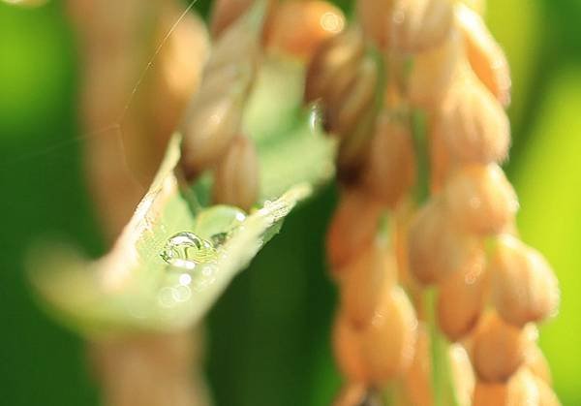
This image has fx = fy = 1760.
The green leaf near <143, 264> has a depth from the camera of 12cm.
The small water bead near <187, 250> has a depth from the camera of 11cm.
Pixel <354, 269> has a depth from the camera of 13cm.
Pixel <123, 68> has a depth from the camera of 13cm.
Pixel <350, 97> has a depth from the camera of 12cm.
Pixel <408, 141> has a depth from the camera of 12cm.
